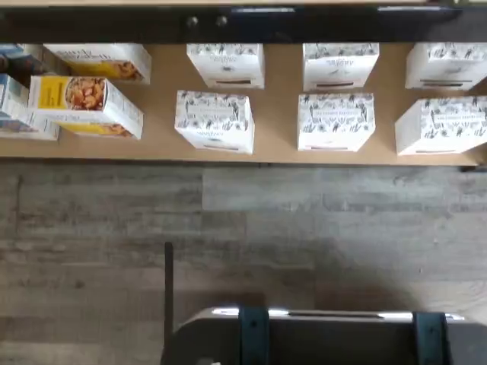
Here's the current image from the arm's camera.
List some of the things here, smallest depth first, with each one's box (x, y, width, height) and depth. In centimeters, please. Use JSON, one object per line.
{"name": "white patterned box", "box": [395, 97, 92, 58], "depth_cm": 73.2}
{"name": "white patterned box", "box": [298, 94, 77, 57], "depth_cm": 75.0}
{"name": "white patterned box", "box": [175, 90, 79, 64], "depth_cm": 76.8}
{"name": "white yellow food box", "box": [28, 76, 116, 63], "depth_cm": 77.4}
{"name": "white patterned box", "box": [406, 43, 81, 47], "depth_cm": 79.5}
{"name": "white patterned box", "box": [303, 43, 76, 48], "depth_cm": 81.3}
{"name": "white patterned box", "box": [187, 43, 78, 45], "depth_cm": 84.3}
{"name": "white yellow food box", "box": [0, 74, 59, 67], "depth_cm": 84.5}
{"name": "white yellow food box", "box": [45, 43, 106, 41], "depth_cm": 87.4}

